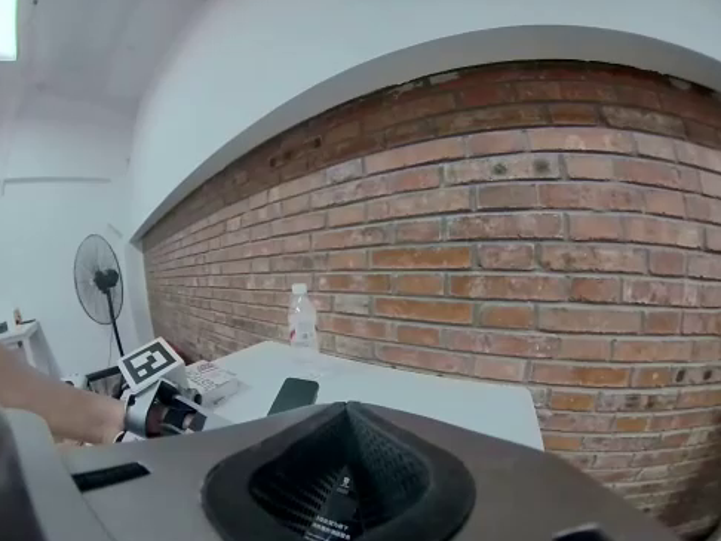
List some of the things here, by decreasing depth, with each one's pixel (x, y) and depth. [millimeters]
clear plastic bottle: [301, 313]; 480 mm
white box: [215, 384]; 423 mm

